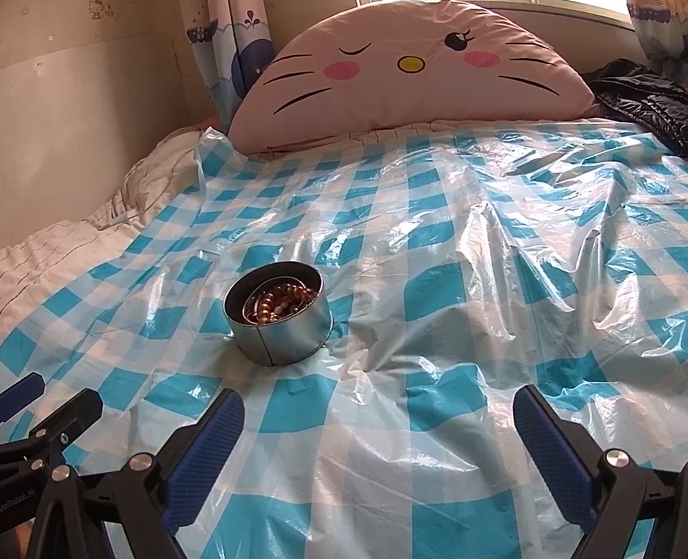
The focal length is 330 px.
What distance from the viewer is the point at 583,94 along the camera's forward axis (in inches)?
25.32

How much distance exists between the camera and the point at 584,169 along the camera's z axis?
0.436m

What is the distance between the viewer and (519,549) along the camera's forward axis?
102 millimetres

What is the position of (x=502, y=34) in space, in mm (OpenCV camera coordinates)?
(426, -721, 679)

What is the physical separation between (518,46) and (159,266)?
102.4 cm

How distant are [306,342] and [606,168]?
0.538 m

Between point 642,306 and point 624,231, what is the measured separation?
0.475 ft

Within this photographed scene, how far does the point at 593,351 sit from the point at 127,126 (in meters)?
1.278

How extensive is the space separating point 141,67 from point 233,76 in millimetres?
429

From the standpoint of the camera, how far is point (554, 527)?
0.103 meters

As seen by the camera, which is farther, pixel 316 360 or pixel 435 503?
pixel 316 360

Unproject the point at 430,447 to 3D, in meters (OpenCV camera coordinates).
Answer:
(0.049, 0.099, 0.173)

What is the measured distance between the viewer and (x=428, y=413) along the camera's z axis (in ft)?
0.653

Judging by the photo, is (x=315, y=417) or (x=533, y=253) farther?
(x=533, y=253)

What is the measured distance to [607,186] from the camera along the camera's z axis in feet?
1.129

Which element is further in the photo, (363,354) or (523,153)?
(523,153)

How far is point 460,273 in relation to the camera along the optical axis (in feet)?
0.941

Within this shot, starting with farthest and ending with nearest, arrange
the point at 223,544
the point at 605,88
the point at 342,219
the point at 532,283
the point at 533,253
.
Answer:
the point at 605,88
the point at 342,219
the point at 533,253
the point at 532,283
the point at 223,544

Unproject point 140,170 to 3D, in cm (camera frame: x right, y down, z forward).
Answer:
(-59.7, -32.2, 79.8)

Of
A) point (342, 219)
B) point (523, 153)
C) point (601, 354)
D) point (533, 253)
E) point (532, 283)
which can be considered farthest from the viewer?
point (523, 153)

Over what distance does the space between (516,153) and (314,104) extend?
564mm

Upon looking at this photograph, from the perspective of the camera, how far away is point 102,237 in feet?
1.742

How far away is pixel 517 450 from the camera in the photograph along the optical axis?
0.142 m
